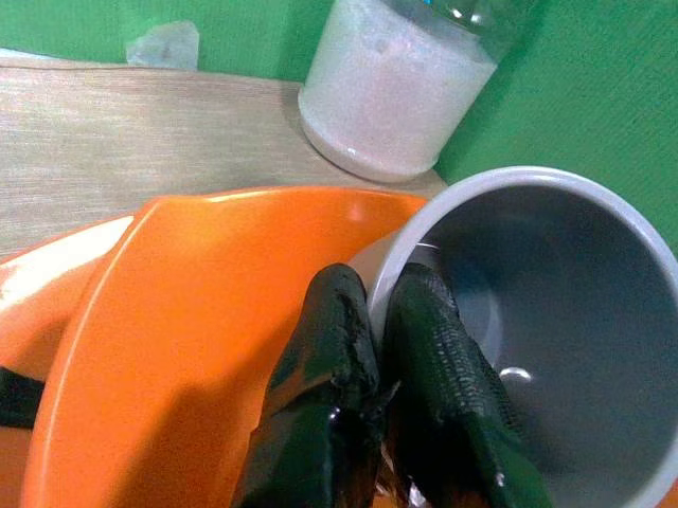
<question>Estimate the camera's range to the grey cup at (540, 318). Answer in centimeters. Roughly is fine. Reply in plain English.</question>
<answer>The distance between the lens and the grey cup at (540, 318) is 13 cm.</answer>
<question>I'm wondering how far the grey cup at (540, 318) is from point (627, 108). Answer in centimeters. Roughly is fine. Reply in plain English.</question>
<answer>A straight line from point (627, 108) to the grey cup at (540, 318) would be 16 cm long.</answer>
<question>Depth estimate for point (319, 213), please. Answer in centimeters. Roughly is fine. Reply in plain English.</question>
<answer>Seen from the camera, point (319, 213) lies at a depth of 16 cm.</answer>
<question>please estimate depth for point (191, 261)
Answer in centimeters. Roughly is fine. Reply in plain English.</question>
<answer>In this image, the depth of point (191, 261) is roughly 13 cm.</answer>
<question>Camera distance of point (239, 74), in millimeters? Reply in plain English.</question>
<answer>Point (239, 74) appears at a camera distance of 303 mm.</answer>
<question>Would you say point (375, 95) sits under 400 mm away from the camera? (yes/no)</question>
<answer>yes</answer>
